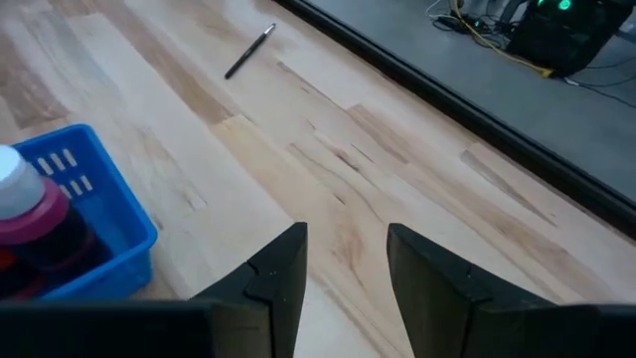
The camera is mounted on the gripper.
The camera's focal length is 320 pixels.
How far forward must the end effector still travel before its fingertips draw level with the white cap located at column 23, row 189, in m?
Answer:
0.036 metres or so.
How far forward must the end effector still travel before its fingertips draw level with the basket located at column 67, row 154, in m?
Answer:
0.118 metres or so.
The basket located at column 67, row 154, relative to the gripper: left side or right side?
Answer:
I'm going with left.
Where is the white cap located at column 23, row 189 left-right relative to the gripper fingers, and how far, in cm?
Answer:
14.2 centimetres left, approximately.
